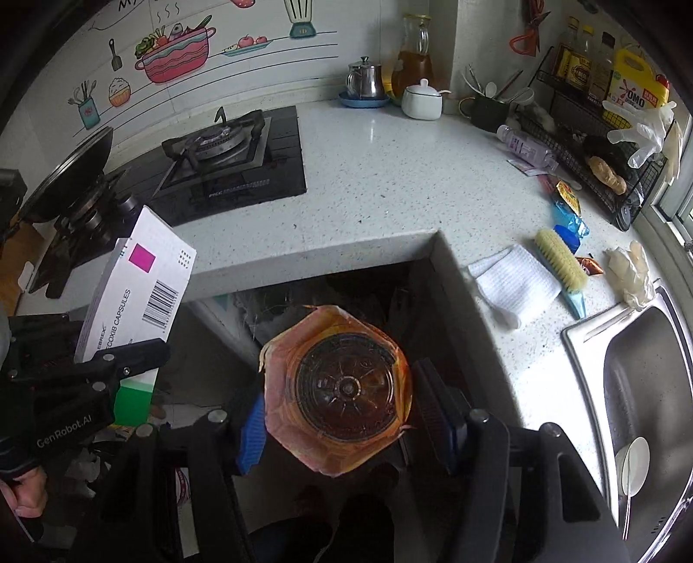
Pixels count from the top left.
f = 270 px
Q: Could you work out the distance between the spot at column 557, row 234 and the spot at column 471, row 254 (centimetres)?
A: About 12.7cm.
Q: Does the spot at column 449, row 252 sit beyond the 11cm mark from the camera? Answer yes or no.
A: yes
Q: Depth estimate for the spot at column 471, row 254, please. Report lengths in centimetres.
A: Close to 24.9cm.
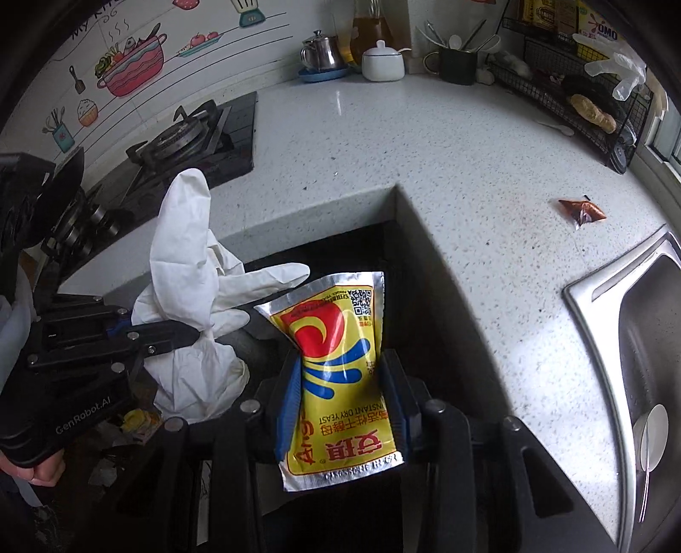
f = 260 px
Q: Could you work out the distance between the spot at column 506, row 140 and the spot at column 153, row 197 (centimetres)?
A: About 51.1cm.
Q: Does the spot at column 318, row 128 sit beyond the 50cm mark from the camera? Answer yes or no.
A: no
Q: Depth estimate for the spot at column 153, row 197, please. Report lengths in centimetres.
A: Close to 29.5cm.
